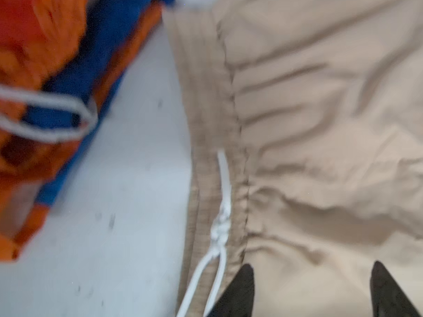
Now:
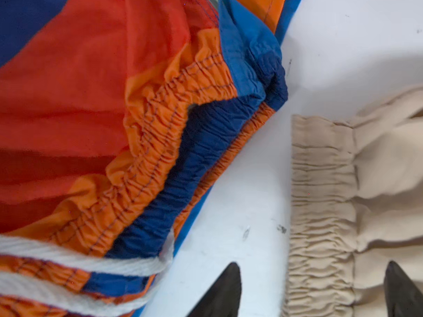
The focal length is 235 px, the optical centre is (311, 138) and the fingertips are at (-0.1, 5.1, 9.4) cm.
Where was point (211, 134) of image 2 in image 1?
[114, 20]
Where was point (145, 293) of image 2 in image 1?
[77, 129]
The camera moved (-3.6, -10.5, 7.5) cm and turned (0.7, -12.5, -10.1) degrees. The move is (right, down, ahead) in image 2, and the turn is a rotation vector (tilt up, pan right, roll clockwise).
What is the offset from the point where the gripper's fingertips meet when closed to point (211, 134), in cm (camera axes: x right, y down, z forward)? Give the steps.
In image 1: (114, 20)
Lens distortion: small, but non-square pixels can throw off triangulation
Depth ≈ 13.9 cm
Right of the camera = (x - centre x) * depth / focal length = (211 - 311) * 13.9 / 235 = -5.9 cm
Down from the camera = (y - centre y) * depth / focal length = (134 - 138) * 13.9 / 235 = -0.2 cm
From the fingertips = (right, down, depth) - fingertips = (-5.9, -0.2, 13.9) - (-0.1, 5.1, 9.4) = (-5.8, -5.3, 4.5) cm
Would the fingertips close on that exact spot? no
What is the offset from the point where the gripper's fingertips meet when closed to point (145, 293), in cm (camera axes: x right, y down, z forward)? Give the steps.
In image 1: (77, 129)
Lens distortion: small
Corrected for the turn = (77, 129) rotated by (-0.7, 12.5, 10.1) degrees = (166, 103)
Shift in y = 103 - 293 = -190 px
Pixels from centre = 103 - 138 = -35 px
Depth = (focal length * move down - pixels from centre * move ahead) / shift = (235 * (-10.5) - (-35) * 7.5) / (-190) = (-2467.5 - (-262.5)) / (-190) = -2205 / (-190) = 11.6 cm
Right of the camera ≈ -8.2 cm
Down from the camera ≈ 7.2 cm
From the fingertips = (right, down, depth) - fingertips = (-8.2, 7.2, 11.6) - (-0.1, 5.1, 9.4) = (-8.1, 2.1, 2.2) cm
Would the fingertips close on that exact spot? no
